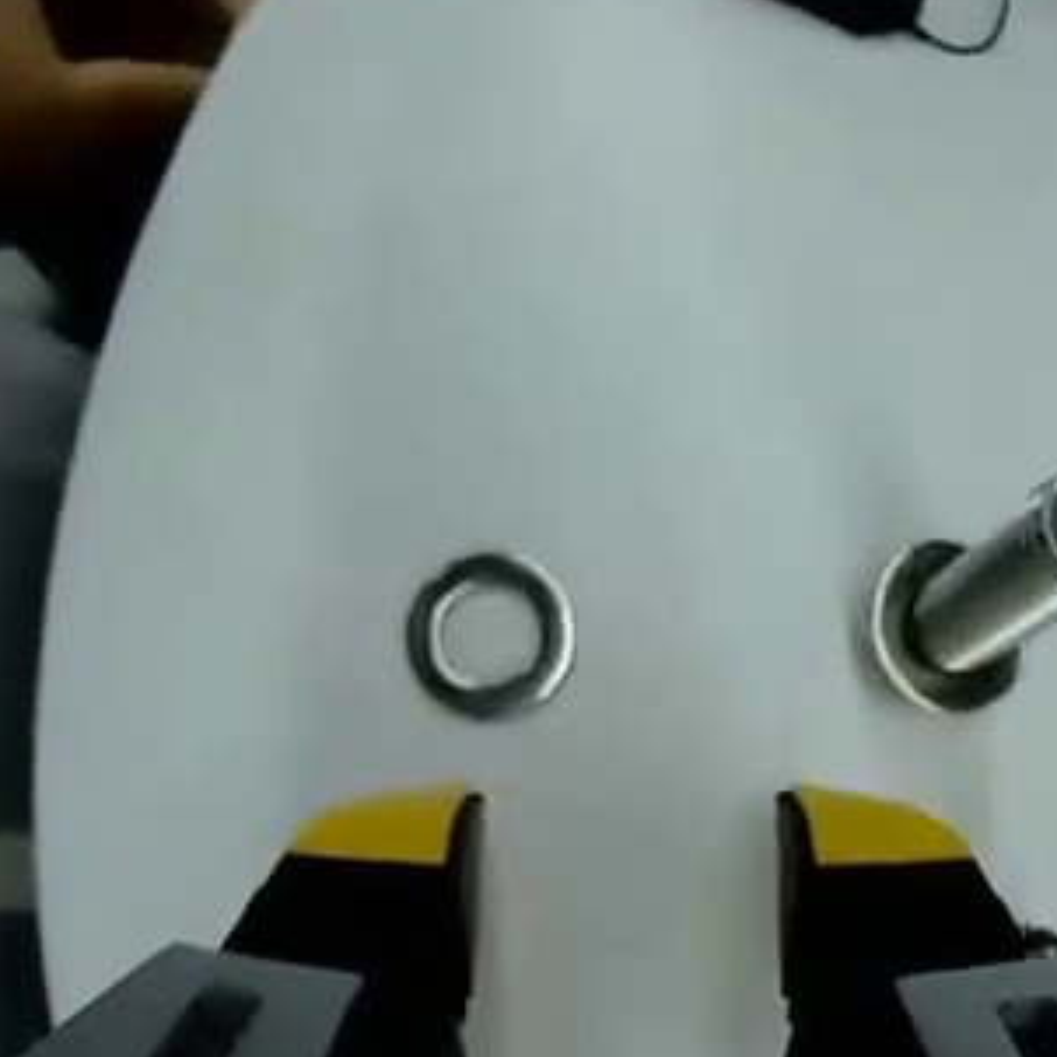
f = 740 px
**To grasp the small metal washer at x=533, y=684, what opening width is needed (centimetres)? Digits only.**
3.6

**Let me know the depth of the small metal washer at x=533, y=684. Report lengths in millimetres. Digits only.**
148

